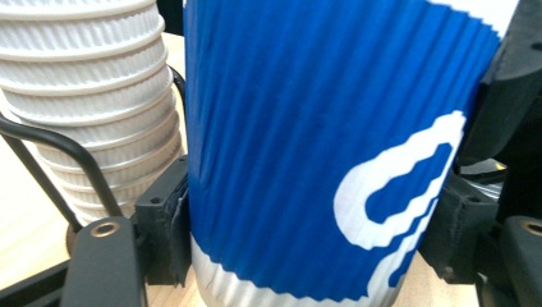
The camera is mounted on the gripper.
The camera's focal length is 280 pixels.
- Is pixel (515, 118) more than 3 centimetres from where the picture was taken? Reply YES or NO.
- YES
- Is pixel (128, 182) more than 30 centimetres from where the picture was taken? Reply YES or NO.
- NO
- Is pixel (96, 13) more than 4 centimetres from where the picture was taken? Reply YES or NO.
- YES
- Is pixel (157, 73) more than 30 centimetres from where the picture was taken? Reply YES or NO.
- NO
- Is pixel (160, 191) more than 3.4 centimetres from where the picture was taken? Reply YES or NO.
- YES
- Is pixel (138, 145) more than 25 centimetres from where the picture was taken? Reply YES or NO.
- NO
